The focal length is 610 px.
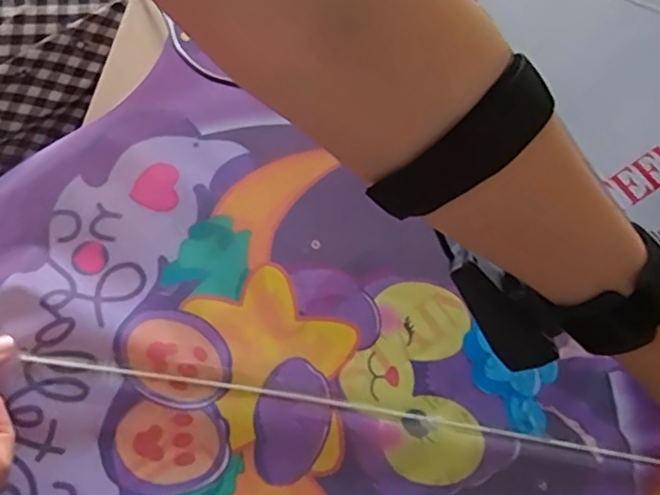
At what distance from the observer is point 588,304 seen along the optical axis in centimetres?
27.3

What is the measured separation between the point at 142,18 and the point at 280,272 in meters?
0.222

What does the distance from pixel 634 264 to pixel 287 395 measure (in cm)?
17.9

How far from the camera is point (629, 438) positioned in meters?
0.354

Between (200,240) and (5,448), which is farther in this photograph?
(200,240)

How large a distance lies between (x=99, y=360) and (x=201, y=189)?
12.0 centimetres

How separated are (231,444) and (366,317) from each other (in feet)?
0.345

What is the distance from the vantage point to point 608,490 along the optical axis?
34.2 centimetres

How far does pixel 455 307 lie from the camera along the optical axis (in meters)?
0.369

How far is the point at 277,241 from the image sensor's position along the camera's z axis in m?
0.367

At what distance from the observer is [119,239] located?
35.3 cm

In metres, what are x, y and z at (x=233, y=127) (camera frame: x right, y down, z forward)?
(-0.063, -0.078, 0.390)

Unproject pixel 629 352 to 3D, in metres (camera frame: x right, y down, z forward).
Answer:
(0.132, 0.047, 0.287)

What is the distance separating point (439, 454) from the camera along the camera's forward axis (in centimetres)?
33.5

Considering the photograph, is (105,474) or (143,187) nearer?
(105,474)

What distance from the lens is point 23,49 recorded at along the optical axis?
401mm

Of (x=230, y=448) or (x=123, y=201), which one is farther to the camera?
(x=123, y=201)

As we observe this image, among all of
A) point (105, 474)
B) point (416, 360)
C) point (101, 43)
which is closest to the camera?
point (105, 474)

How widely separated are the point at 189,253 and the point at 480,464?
20.1 cm

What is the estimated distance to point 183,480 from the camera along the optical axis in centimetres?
31.2

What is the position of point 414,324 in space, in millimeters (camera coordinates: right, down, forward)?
(49, 45, 362)

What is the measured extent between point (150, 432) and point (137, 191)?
14.5cm

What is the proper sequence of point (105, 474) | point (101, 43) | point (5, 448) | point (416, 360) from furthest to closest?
point (101, 43) → point (416, 360) → point (105, 474) → point (5, 448)
